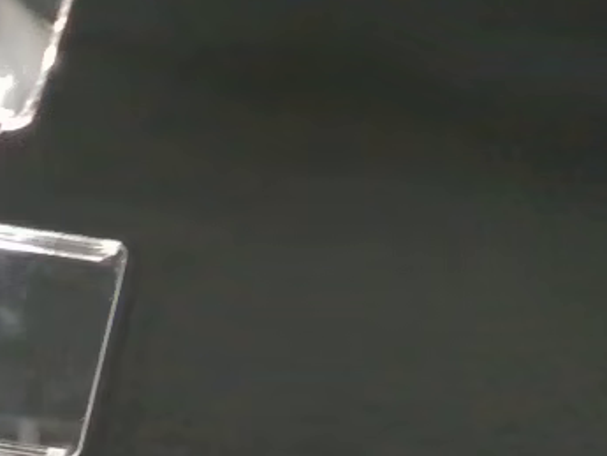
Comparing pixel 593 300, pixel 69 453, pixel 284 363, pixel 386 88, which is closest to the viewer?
pixel 69 453

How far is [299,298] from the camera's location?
43.7cm

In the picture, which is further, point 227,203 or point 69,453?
point 227,203

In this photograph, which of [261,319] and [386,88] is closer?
[261,319]

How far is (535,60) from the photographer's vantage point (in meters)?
0.525

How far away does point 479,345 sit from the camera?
0.434 m

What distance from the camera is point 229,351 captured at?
0.421 meters

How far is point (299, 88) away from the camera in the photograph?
49.9cm

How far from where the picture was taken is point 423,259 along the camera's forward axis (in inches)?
17.87

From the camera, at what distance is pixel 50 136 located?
46.9cm

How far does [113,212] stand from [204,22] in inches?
4.68

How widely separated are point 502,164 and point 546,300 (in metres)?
0.070

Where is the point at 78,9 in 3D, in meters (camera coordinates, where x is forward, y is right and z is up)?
(0.512, -0.108, 0.105)

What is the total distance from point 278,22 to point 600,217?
17.7 cm

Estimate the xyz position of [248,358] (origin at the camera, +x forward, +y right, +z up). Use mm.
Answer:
(420, -21, -51)

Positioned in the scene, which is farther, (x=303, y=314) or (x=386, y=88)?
(x=386, y=88)

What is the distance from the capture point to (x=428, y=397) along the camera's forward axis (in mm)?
419

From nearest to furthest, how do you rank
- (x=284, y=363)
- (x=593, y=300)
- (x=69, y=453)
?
1. (x=69, y=453)
2. (x=284, y=363)
3. (x=593, y=300)

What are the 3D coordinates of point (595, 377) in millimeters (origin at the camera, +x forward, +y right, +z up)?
(432, 115, -59)

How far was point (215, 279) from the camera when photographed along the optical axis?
438 millimetres

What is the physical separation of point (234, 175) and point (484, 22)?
0.159 meters

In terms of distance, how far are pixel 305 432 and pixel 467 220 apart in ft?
0.404

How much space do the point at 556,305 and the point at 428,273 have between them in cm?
5.4
